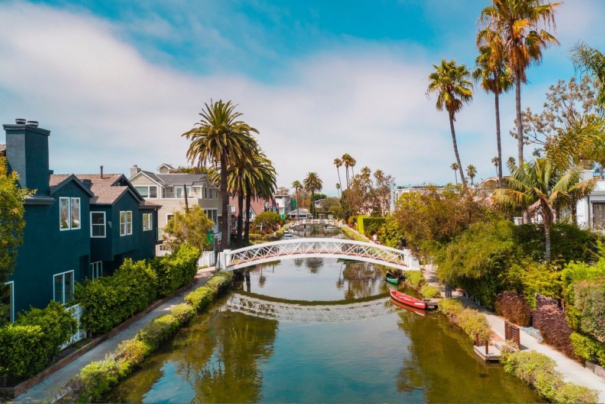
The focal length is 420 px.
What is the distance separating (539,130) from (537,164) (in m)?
25.4

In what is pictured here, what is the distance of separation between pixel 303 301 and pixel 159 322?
13.4m

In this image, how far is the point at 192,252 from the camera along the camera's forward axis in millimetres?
32062

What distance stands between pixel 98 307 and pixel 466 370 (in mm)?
15868

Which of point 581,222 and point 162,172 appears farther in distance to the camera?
point 162,172

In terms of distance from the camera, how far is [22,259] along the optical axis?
55.6 feet

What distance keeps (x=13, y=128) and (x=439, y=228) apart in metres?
23.4

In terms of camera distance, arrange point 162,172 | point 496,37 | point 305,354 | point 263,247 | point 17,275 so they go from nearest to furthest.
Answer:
point 17,275 → point 305,354 → point 496,37 → point 263,247 → point 162,172

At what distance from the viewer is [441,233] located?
87.7 ft

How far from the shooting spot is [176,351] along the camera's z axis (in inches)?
764

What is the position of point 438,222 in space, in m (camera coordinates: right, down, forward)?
(8.70, 1.28, 26.66)

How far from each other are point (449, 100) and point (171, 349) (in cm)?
2987

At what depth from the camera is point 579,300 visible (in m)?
14.1

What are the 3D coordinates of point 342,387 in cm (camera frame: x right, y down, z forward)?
(152, 693, 1563)

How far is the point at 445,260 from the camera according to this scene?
2455cm

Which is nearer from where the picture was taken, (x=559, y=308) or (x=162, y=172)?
(x=559, y=308)

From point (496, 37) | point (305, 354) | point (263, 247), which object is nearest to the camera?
point (305, 354)

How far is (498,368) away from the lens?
55.2ft

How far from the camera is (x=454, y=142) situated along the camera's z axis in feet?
126

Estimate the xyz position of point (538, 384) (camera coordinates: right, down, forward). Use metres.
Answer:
(7.92, 6.11, 14.00)

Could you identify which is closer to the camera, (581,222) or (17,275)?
(17,275)

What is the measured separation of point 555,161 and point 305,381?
14.6m

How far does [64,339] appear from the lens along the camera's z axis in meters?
15.2
